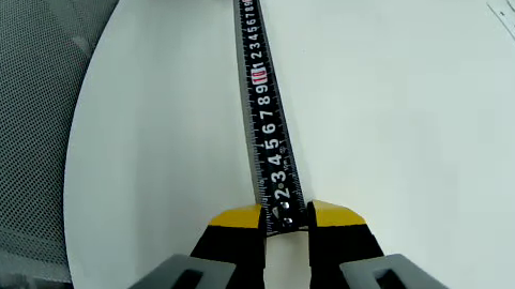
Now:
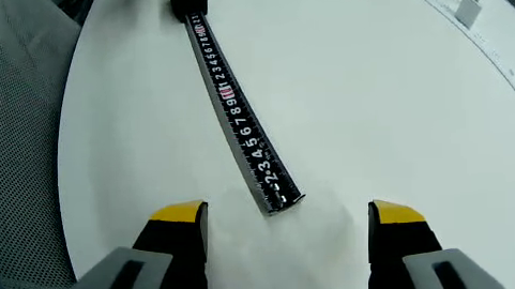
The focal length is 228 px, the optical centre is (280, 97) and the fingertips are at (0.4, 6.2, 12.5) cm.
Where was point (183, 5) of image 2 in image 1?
out of view
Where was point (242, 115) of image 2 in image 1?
[270, 107]
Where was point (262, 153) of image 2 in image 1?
[281, 161]
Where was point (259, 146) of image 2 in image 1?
[279, 150]
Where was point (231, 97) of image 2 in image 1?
[263, 83]
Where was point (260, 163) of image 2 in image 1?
[275, 172]
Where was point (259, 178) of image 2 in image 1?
[268, 191]
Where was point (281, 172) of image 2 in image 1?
[294, 191]
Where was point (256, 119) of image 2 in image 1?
[283, 115]
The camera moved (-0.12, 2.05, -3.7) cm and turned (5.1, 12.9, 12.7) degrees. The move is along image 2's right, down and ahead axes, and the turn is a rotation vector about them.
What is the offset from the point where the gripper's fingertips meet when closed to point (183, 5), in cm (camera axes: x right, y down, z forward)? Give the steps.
In image 1: out of view, so can't triangulate
Estimated depth ≈ 23.5 cm
Right of the camera ≈ -11.4 cm
Down from the camera ≈ -10.8 cm
From the fingertips = (right, down, depth) - fingertips = (-11.4, -10.8, 23.5) - (0.4, 6.2, 12.5) = (-11.8, -17.0, 11.0) cm
Between the fingers? no
